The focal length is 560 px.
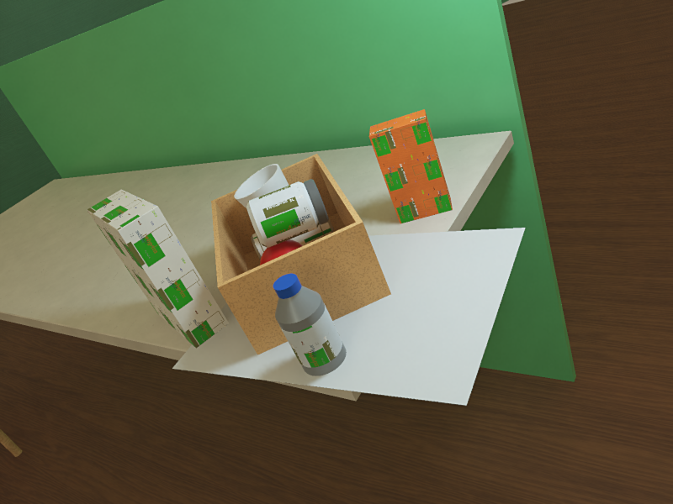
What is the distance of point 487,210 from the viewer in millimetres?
1228

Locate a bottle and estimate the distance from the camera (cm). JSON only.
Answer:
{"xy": [308, 327], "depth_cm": 64.1}

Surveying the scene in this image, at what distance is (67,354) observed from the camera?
8.185 feet

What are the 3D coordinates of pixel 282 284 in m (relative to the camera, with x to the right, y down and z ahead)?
(-0.062, 0.037, 0.638)

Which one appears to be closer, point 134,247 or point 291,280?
point 291,280

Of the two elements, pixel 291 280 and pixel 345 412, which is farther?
pixel 345 412

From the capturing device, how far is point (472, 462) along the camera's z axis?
1338 millimetres

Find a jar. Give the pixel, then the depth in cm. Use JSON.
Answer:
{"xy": [287, 212], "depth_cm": 77.0}

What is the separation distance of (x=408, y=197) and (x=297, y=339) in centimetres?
33.7

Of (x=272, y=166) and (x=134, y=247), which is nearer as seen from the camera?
(x=134, y=247)

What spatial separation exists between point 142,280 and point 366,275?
346 mm

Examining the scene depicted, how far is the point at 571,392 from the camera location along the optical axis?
1398 millimetres

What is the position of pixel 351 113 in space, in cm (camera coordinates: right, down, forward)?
(3.3, -31.1, 125.2)

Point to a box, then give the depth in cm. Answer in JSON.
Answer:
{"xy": [410, 166], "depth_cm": 85.1}

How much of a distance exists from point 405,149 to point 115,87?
1132 millimetres

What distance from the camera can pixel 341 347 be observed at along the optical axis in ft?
2.24

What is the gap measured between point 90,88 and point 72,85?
81 mm

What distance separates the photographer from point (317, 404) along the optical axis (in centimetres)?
168.2

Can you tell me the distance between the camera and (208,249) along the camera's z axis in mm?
1094

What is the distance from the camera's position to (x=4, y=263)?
1484 millimetres
